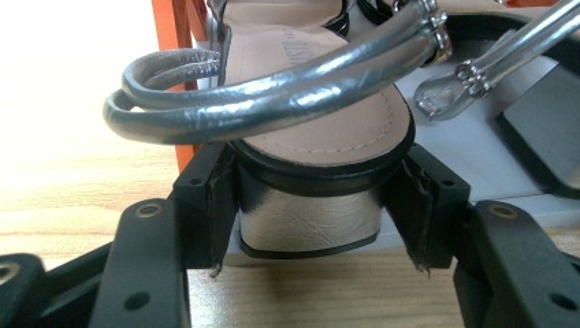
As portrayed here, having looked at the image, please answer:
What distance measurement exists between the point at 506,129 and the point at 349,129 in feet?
0.383

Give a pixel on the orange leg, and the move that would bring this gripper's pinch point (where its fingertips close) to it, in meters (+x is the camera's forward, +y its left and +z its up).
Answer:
(168, 29), offset (-0.009, 0.045, 0.040)

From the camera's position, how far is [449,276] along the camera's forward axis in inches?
4.46

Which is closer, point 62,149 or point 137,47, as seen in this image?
point 62,149

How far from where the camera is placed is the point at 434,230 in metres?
0.071

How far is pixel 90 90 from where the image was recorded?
170 millimetres

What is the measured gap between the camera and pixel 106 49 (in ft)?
0.638

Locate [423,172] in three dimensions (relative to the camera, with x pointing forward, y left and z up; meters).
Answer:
(0.077, -0.035, -0.002)

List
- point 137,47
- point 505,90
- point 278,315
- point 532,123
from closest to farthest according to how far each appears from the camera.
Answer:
1. point 278,315
2. point 532,123
3. point 505,90
4. point 137,47

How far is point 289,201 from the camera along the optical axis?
7.0cm

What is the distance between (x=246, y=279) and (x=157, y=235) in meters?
0.058

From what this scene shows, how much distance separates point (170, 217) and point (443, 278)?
0.103m

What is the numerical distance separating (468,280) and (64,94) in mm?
206

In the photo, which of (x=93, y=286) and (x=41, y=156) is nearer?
(x=93, y=286)

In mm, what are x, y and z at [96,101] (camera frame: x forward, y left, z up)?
(165, 108, 35)

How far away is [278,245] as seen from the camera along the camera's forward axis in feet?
0.285

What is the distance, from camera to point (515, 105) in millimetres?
138

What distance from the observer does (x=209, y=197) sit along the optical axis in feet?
0.230
